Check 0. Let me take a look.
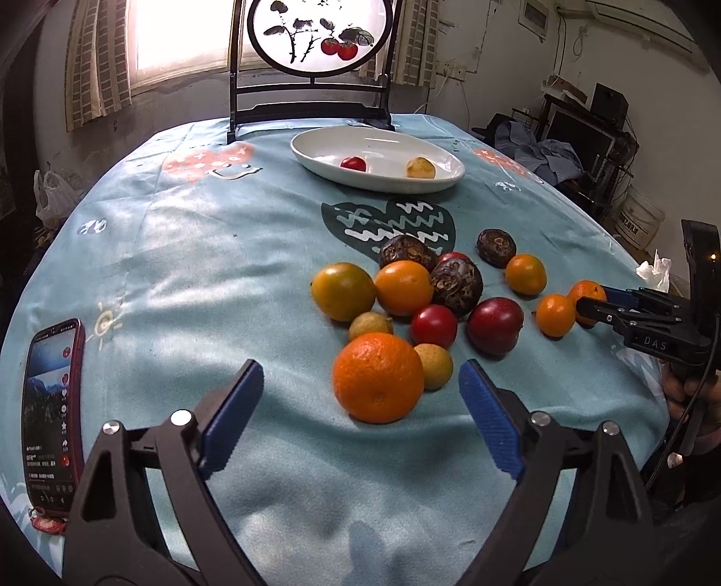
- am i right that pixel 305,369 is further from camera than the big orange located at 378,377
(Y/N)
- Y.
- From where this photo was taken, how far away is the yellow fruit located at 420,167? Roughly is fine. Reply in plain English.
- Maybe 13 inches.
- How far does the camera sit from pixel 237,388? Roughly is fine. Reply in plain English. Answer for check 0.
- I'd say 3 inches.
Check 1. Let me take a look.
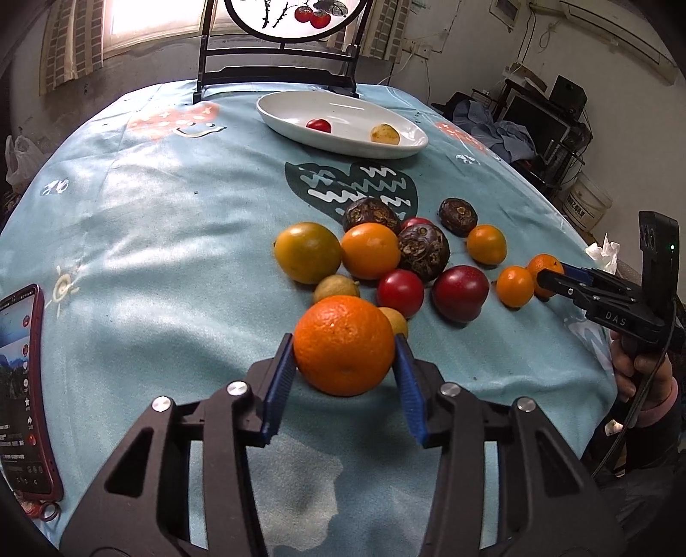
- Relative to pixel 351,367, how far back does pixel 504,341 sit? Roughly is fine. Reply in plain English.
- Close to 3 inches.
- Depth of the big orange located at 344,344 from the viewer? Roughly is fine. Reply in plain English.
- Looks like 4 inches.
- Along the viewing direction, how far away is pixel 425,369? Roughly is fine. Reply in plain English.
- Approximately 3 inches.
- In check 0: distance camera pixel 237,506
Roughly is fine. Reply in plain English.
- Close to 4 inches.
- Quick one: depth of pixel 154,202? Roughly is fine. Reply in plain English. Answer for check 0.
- It's roughly 10 inches from the lens.
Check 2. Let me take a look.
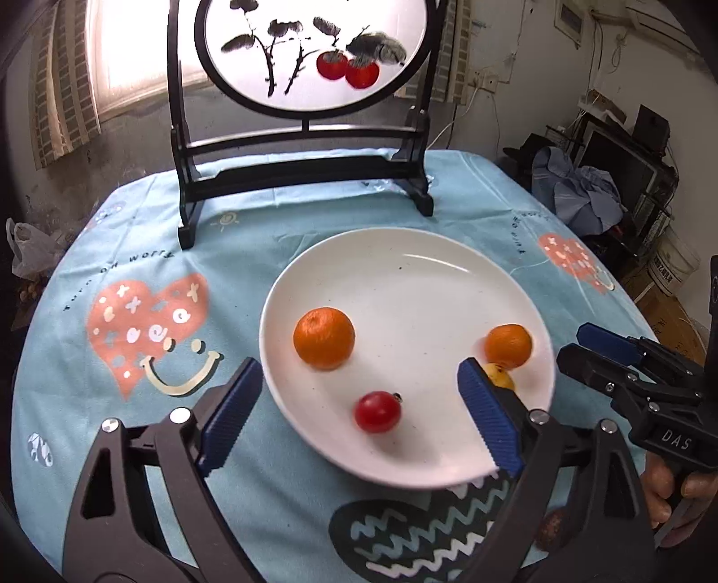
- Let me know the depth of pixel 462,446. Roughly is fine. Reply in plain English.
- Depth: 7 inches.
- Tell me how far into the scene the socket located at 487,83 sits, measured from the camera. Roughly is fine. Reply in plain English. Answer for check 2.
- Its depth is about 34 inches.
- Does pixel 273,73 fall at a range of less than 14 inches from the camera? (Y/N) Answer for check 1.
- N.
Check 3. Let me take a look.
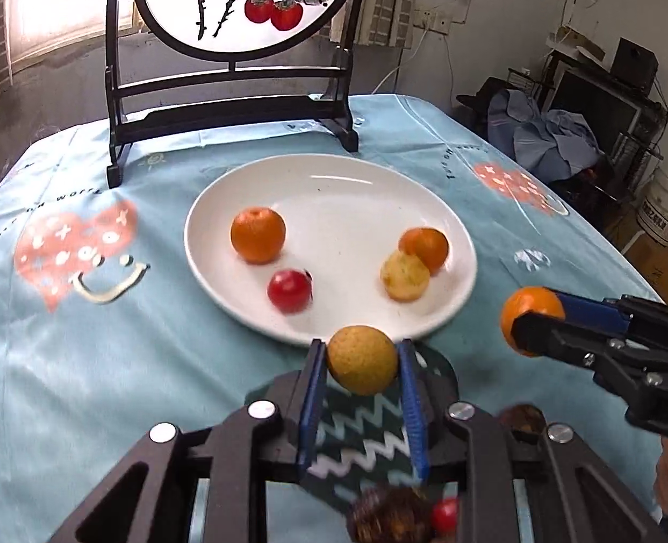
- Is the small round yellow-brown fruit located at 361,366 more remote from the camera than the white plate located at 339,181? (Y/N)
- N.
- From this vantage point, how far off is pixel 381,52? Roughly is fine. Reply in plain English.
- Pixel 381,52 sits about 38 inches away.
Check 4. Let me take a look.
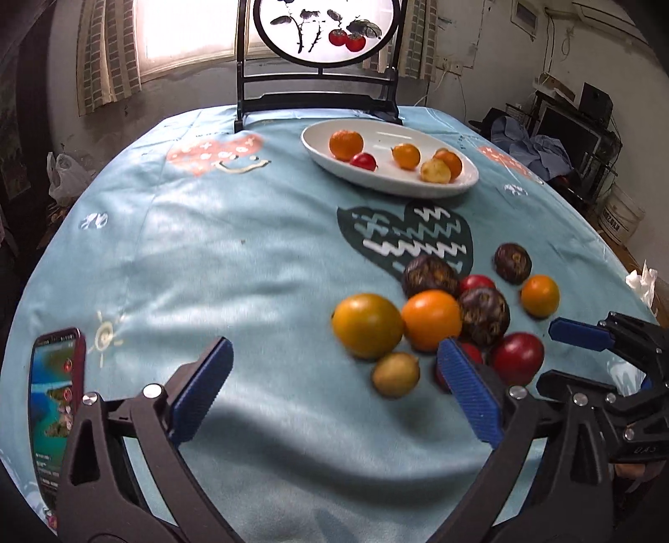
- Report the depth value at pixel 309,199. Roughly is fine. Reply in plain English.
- 10 inches.
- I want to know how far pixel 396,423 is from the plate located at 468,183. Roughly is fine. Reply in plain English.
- My estimate is 10 inches.
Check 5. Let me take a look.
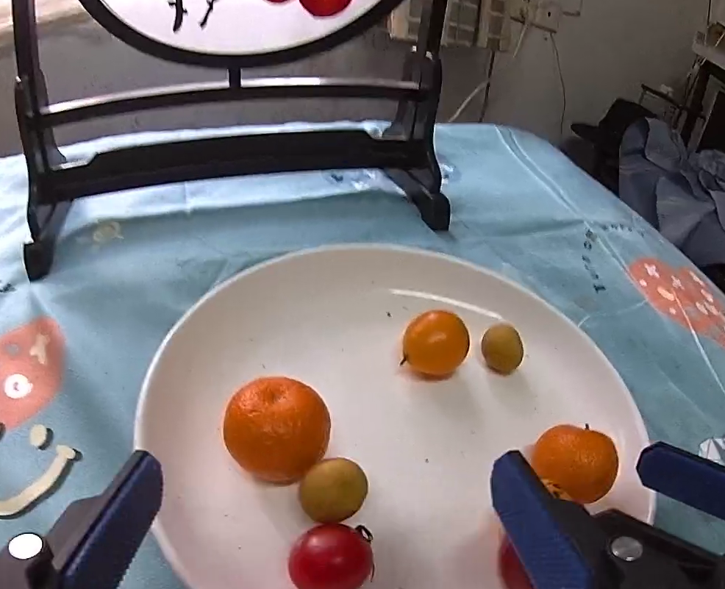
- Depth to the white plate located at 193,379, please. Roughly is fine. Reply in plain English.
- 8 inches, roughly.
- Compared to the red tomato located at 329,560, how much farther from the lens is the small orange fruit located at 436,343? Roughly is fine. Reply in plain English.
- Estimated 4 inches.
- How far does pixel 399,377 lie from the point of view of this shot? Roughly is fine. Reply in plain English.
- It's 10 inches away.
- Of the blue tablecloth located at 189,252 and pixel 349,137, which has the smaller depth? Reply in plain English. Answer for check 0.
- I'd say the blue tablecloth located at 189,252.
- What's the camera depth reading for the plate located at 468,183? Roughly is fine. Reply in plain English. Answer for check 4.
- About 10 inches.
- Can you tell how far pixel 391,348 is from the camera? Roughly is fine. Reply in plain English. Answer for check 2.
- Estimated at 9 inches.
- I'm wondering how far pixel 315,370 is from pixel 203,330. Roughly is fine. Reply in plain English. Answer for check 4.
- The distance is about 3 inches.
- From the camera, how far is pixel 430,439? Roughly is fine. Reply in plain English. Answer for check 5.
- Depth: 9 inches.
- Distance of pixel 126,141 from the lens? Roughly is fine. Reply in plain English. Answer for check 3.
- Depth: 15 inches.
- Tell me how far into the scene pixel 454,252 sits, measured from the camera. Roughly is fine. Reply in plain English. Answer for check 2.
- Somewhere near 12 inches.
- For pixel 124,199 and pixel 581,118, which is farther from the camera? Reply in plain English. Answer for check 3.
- The more distant is pixel 581,118.
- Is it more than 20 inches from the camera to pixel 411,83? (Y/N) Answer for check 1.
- Y.
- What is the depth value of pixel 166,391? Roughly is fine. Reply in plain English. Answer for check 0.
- The depth is 5 inches.
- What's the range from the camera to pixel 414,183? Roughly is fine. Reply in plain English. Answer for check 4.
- Close to 9 inches.
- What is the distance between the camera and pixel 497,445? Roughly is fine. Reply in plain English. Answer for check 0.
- It's roughly 3 inches from the lens.
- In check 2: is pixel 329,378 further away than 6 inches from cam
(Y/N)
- Y.
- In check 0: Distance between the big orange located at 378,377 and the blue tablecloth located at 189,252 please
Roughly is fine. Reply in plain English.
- Close to 8 inches.
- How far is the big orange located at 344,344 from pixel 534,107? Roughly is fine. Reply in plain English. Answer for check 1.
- The distance is about 70 inches.
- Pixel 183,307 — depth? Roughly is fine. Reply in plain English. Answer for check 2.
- 9 inches, roughly.
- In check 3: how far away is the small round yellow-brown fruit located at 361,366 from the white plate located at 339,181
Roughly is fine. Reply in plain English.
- 12 inches or so.
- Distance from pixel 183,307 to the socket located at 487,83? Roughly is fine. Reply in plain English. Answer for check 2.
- Roughly 52 inches in a straight line.
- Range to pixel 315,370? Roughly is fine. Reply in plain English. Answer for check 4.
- Depth: 6 inches.
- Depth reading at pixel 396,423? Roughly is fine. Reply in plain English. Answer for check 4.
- I'd say 5 inches.
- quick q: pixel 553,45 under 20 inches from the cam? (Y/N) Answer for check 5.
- N.
